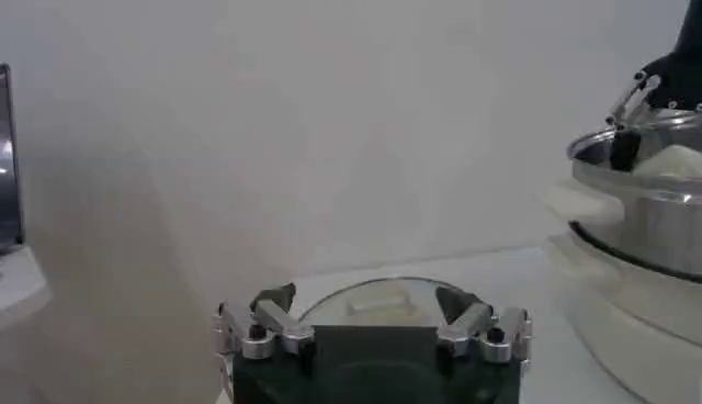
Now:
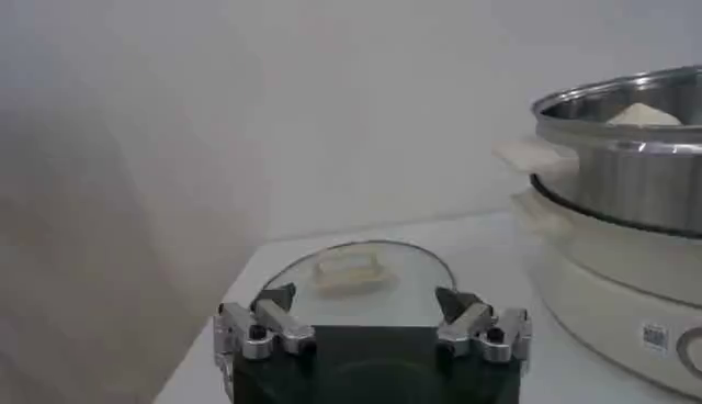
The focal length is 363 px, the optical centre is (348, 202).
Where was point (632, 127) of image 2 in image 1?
[675, 181]
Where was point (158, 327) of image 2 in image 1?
[190, 359]
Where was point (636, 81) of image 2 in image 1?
[673, 121]
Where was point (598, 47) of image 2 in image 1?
[629, 85]
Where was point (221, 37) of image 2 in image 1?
[258, 83]
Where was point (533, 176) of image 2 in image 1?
[574, 222]
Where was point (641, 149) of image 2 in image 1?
[685, 201]
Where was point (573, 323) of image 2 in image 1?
[622, 372]
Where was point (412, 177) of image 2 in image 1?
[443, 213]
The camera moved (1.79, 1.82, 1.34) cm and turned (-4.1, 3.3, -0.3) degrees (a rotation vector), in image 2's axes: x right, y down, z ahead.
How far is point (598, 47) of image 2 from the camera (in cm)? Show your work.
Same point in image 1: (629, 85)
Lens distortion: small
Without the rotation = (629, 85) rotated by (4.1, -3.3, 0.3) degrees = (604, 63)
Shift in y = 63 - 47 = 16 px
Pixels from centre = 63 - 202 = -139 px
Depth = (focal length * move down - pixels from centre * move ahead) / shift = (363 * 1.82 - (-139) * 1.34) / 16 = (660.66 - (-186.26)) / 16 = 846.92 / 16 = 52.9 cm
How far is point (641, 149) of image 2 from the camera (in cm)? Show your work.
Same point in image 1: (685, 201)
Lens distortion: small
Without the rotation = (685, 201) rotated by (4.1, -3.3, 0.3) degrees = (649, 177)
Shift in y = 177 - 149 = 28 px
Pixels from centre = 177 - 202 = -25 px
Depth = (focal length * move down - pixels from centre * move ahead) / shift = (363 * 1.82 - (-25) * 1.34) / 28 = (660.66 - (-33.5)) / 28 = 694.16 / 28 = 24.8 cm
